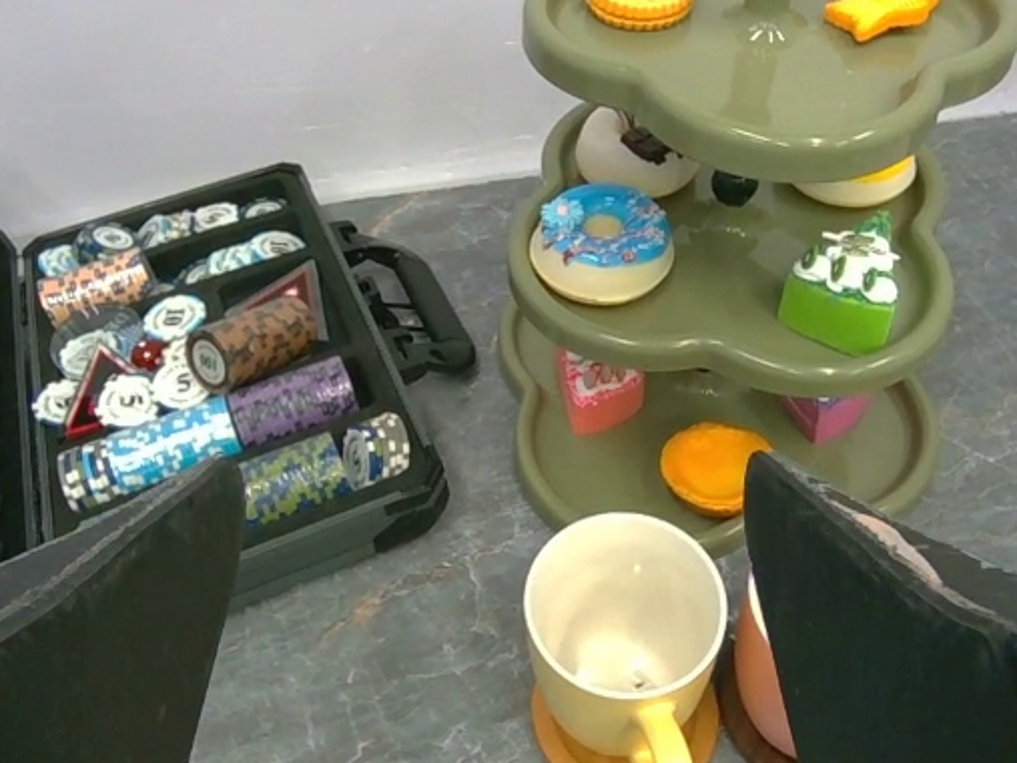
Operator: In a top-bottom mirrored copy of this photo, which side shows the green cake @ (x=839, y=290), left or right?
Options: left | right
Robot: right
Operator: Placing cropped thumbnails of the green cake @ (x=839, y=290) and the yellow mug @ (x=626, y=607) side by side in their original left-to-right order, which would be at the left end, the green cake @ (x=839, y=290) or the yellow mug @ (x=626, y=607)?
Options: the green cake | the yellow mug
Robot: the yellow mug
